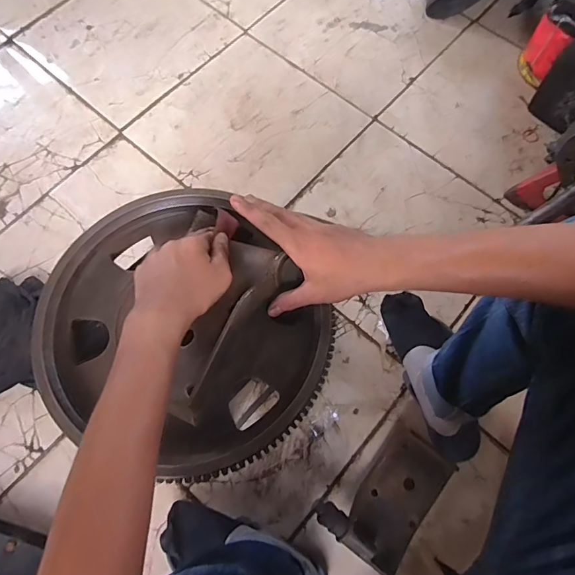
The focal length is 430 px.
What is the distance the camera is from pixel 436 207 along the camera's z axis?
0.883 metres

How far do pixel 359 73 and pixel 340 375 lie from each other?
2.365ft

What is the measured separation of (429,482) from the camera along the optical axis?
0.696m

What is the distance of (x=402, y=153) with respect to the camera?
3.073 feet

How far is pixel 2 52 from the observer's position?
1.049m

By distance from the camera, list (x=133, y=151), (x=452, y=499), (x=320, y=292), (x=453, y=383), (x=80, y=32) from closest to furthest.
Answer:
(x=320, y=292)
(x=453, y=383)
(x=452, y=499)
(x=133, y=151)
(x=80, y=32)

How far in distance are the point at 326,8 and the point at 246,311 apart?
99.5cm

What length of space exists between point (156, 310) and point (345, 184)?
0.647m

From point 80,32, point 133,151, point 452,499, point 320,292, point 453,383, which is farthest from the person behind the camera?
point 80,32

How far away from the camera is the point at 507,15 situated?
3.561 feet

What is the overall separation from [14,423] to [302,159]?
2.413 feet

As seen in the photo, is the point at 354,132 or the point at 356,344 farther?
the point at 354,132

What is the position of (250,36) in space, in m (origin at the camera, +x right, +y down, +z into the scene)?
(-0.090, -0.620, 1.048)

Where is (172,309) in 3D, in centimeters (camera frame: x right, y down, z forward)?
(-9.6, 1.8, 36.5)

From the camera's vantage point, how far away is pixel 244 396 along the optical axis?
77.6cm

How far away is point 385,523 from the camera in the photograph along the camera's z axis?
0.669m

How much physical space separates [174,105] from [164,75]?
91 millimetres

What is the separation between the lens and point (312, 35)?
1.044 m

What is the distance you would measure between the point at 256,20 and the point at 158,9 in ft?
0.804

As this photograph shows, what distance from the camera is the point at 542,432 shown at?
0.413 metres

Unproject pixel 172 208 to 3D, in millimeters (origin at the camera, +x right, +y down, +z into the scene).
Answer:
(-137, -95, 517)

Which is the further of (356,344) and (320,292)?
(356,344)

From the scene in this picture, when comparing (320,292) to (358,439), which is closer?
(320,292)
